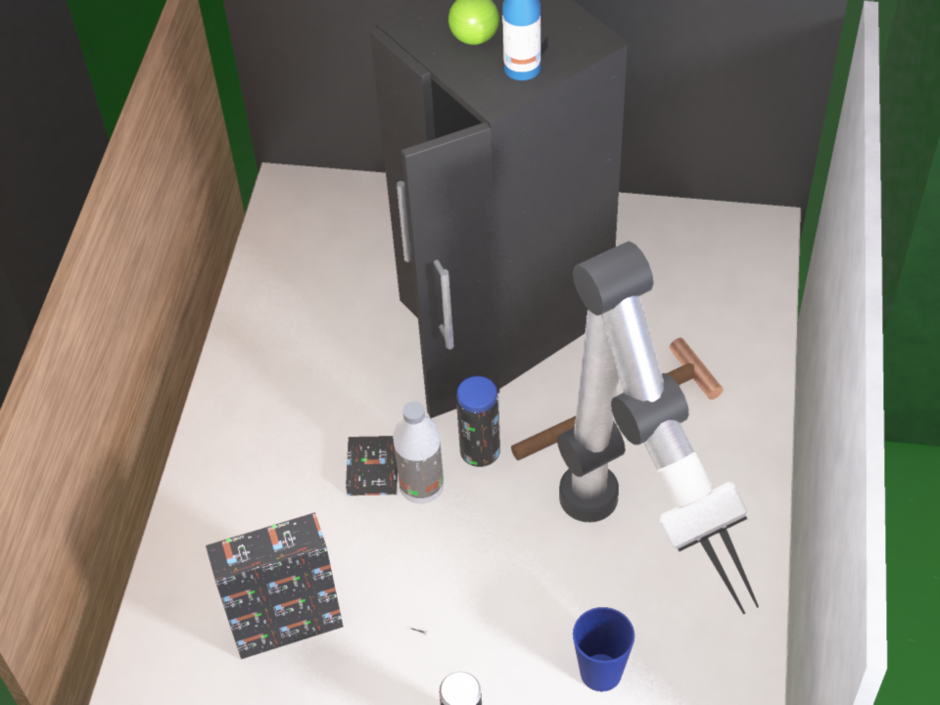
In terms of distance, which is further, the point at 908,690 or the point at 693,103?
the point at 908,690

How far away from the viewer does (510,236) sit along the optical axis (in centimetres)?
215.7

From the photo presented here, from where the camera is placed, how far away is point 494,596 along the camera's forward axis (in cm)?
218.9

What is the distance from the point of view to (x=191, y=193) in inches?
100.06

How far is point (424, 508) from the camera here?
2281mm

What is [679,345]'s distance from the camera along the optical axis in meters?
2.416

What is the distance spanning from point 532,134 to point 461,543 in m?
0.601

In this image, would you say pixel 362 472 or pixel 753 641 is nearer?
pixel 753 641

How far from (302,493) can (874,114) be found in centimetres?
97.5

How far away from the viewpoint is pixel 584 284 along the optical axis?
6.051 ft

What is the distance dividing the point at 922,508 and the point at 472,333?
127.8 cm

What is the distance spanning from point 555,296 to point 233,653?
0.697 metres

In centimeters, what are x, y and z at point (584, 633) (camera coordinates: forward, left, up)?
(207.1, -15.1, -37.0)

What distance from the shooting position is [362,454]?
2310 millimetres

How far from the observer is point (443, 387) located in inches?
91.65

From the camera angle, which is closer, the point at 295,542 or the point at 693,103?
the point at 295,542

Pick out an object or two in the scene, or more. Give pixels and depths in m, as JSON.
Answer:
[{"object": "box", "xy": [371, 466], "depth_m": 2.297}]

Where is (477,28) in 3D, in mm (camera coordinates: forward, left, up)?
(2013, -9, 415)
